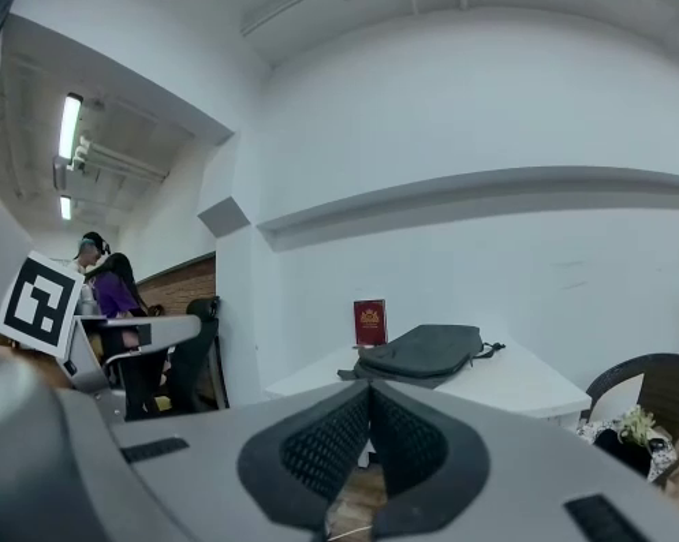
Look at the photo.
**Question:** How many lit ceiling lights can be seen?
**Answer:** Two

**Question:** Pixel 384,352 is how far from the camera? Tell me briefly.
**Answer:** 70.0 cm from the camera.

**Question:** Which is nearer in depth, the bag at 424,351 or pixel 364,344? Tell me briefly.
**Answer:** It's the bag at 424,351.

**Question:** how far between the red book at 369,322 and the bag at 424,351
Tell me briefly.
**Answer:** They're about 43.6 cm apart.

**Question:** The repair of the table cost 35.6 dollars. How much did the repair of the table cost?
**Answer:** The repair of the table cost 35.6 dollars.

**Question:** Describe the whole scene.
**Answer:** A gripper with two dark, textured fingers points toward a white table against a white wall. A dark grey bag lies on the table, with a dark red passport standing upright near it. On the left, people are visible in the room beyond, under lit ceiling lights, and a square black and white marker is close to the camera.

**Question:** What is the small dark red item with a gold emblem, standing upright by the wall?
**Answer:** A passport

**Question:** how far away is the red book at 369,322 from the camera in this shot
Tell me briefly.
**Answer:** 101.4 cm, roughly.

